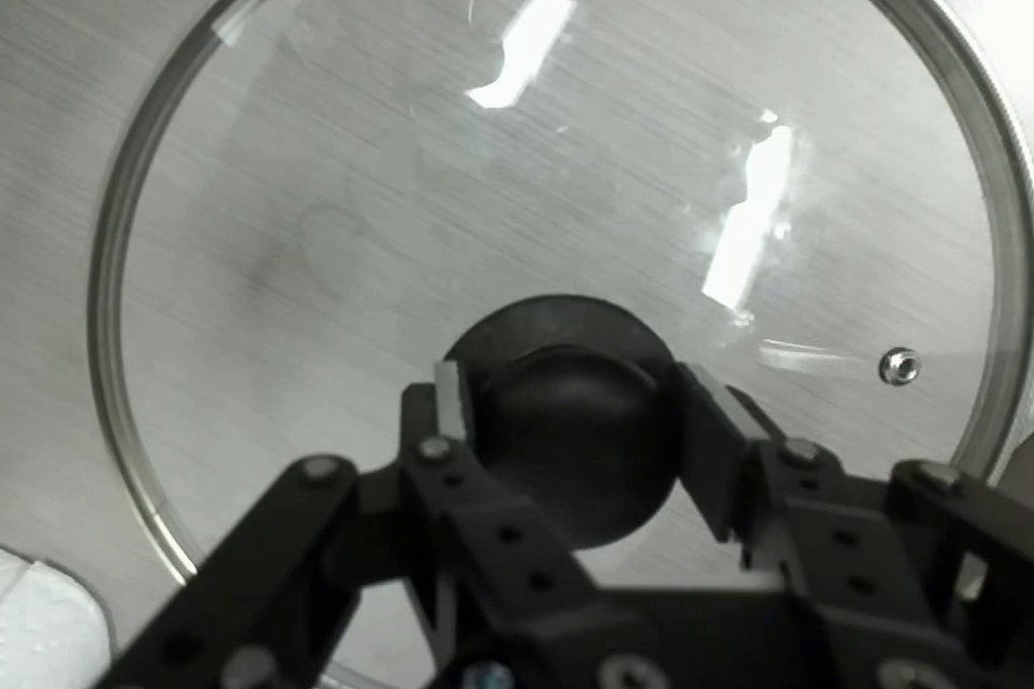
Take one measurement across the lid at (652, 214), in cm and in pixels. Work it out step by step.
Real span ≈ 24.1 cm
Opposite edges: (93, 286), (1029, 167)
Apparent span = sqrt((1029 - 93)^2 + (286 - 167)^2) = 944 px
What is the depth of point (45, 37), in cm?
30.0
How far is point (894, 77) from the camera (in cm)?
26.9
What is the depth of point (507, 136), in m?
0.291
